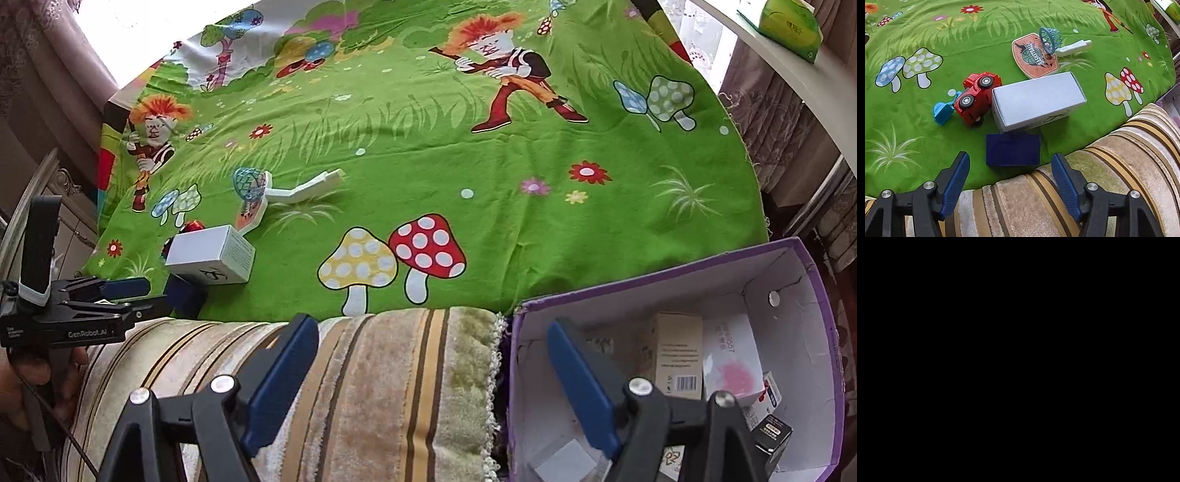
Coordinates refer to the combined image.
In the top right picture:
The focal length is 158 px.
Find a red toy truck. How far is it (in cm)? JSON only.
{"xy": [977, 97], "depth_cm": 13.8}
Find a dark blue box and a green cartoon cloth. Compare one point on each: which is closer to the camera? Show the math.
Dark blue box: at (1013, 150), depth ~ 13.4 cm
Green cartoon cloth: at (915, 115), depth ~ 15.5 cm
Compare the depths: 13.4 < 15.5
Closer: dark blue box
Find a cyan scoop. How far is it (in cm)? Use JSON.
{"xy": [942, 112], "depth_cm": 14.7}
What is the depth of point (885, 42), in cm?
19.1
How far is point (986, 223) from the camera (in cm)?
8.7
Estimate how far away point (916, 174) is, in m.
0.13
